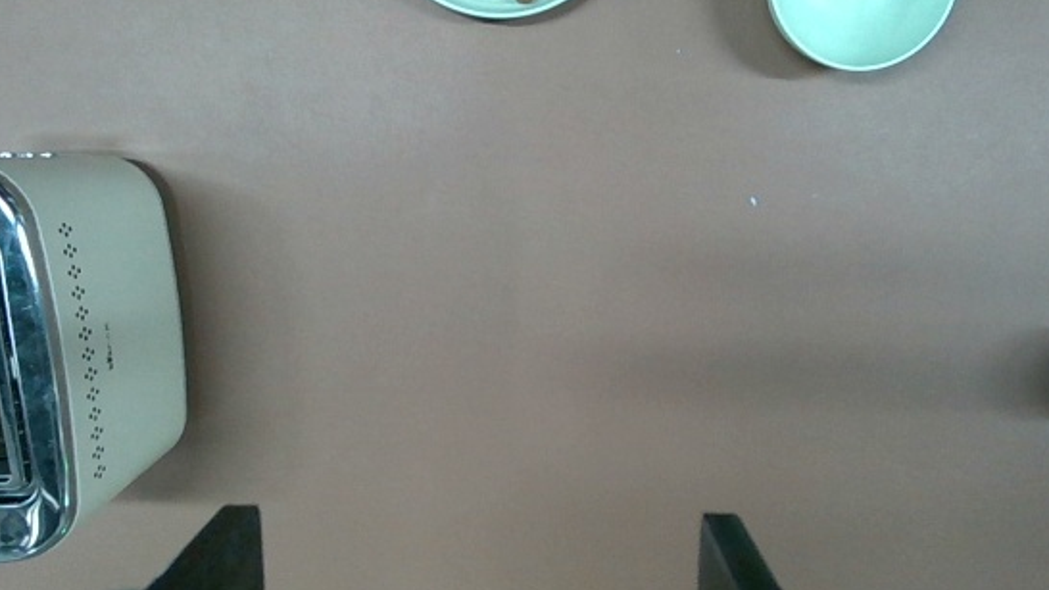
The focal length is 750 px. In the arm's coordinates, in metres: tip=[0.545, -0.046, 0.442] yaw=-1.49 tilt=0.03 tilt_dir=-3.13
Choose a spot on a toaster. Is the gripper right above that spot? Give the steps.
Toaster: pixel (47, 358)
Going straight down, the gripper lands at: (517, 282)
Gap right in the picture ≈ -0.277 m
Gap up in the picture ≈ -0.016 m
Picture right, in the arm's axes = (cos(yaw), sin(yaw)) = (cos(-1.49), sin(-1.49)) = (0.081, -0.997)
Picture up, in the arm's axes = (-sin(yaw), cos(yaw)) = (0.997, 0.081)
Move = gap right * picture right + gap up * picture up = -0.277 * (0.081, -0.997) + (-0.016) * (0.997, 0.081) = (-0.038, 0.275) m
New position = tip + move = (0.545, -0.046) + (-0.038, 0.275) = (0.507, 0.229) m
Length of the move = sqrt((-0.038)^2 + 0.275^2) = 0.278 m
Lined up (within 0.02 m)? 0.278 >= 0.02, so no
